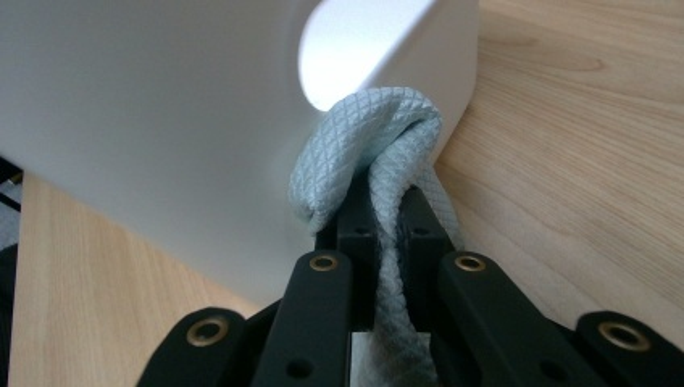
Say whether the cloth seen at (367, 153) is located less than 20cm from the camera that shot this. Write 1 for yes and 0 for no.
1
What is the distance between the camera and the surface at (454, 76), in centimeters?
16.5cm.
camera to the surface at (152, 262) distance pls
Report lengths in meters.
It's 0.202m away.
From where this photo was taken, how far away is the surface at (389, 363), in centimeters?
About 7.6cm from the camera.
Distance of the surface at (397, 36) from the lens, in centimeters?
I'd say 11.9cm.
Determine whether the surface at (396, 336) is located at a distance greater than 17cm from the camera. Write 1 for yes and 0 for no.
0
